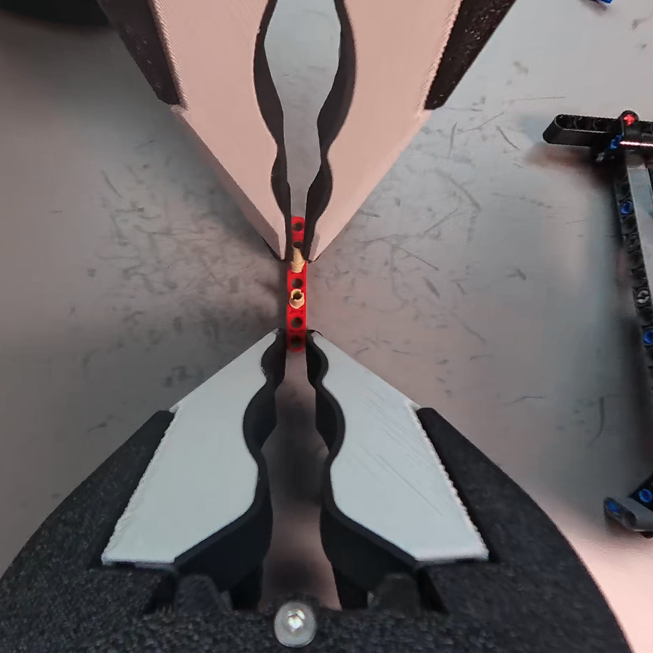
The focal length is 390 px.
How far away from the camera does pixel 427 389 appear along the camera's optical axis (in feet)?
0.51

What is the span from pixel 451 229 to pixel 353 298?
0.171 feet

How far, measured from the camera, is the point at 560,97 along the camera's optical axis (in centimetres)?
19.6

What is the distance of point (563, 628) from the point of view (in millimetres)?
52

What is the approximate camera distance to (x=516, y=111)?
7.56 inches

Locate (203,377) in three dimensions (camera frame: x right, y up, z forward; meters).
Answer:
(-0.049, -0.021, 0.147)

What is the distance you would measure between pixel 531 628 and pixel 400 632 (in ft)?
0.07

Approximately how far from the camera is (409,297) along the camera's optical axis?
0.541 feet

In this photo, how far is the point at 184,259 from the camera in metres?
0.16

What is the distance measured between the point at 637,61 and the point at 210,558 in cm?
26.7

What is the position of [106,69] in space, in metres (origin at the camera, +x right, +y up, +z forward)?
(-0.096, 0.108, 0.175)

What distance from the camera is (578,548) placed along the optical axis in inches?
5.77

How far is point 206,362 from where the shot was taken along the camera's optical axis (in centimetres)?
14.9

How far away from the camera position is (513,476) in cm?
15.1

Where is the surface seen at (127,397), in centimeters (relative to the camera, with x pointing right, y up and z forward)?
(-7.7, -2.9, 14.2)
